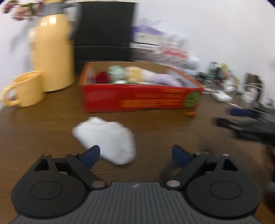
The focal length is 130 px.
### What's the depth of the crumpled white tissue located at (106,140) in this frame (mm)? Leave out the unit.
210

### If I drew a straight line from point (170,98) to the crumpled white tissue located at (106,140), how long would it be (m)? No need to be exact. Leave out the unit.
0.19

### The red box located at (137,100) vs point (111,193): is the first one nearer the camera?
nope

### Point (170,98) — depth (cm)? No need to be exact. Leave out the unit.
32

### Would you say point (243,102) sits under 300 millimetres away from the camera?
nope

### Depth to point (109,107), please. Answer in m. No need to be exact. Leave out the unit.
0.29

